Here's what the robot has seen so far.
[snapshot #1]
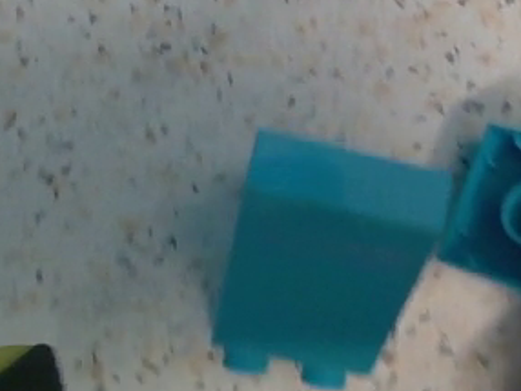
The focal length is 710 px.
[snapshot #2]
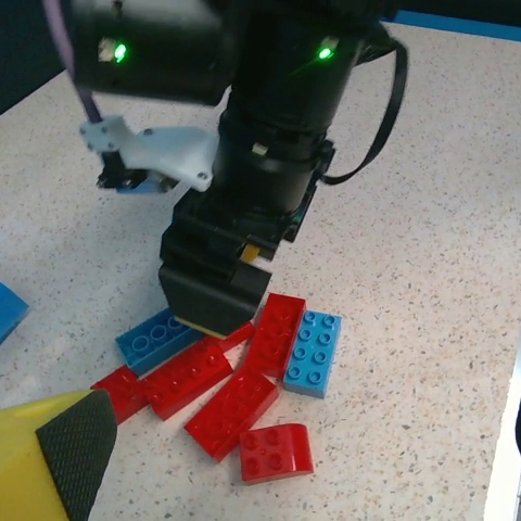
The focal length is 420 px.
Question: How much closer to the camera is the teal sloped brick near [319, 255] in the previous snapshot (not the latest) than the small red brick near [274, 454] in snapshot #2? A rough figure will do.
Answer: 17 centimetres.

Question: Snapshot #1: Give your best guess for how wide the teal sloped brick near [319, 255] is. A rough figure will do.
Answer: 3 centimetres.

